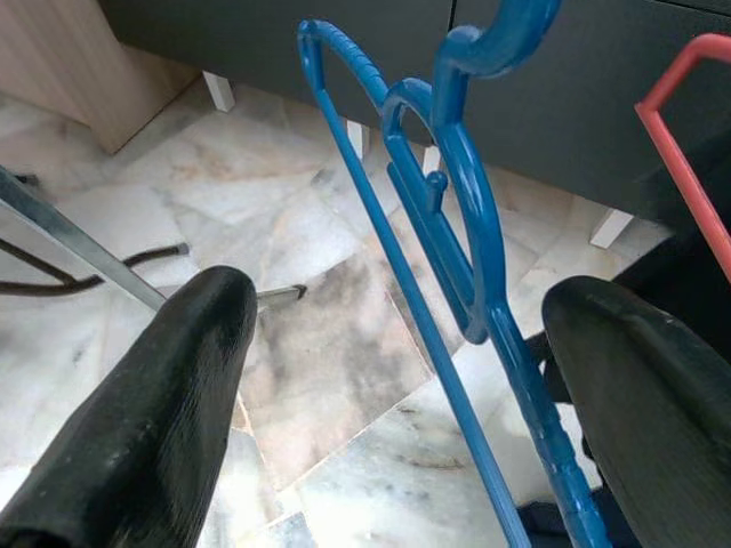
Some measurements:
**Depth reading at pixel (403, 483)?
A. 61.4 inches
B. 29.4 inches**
B

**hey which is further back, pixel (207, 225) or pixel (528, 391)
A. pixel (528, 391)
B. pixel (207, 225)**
B

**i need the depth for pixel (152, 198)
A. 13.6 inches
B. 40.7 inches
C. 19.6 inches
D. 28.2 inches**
B

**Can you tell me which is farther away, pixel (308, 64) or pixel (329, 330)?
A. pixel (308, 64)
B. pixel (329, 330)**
B

